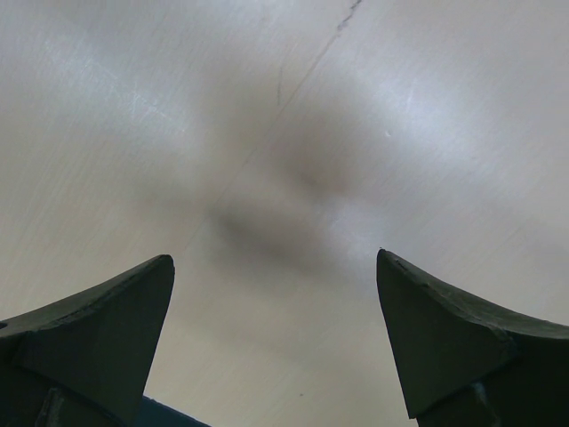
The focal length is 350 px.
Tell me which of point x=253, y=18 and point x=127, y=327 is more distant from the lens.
point x=253, y=18
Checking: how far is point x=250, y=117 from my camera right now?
16.4 cm
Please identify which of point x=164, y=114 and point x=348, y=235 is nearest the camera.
point x=164, y=114
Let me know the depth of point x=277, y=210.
18.3 cm
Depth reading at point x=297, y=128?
16.6 cm
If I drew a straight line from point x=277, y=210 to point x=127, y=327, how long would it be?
9.5 cm
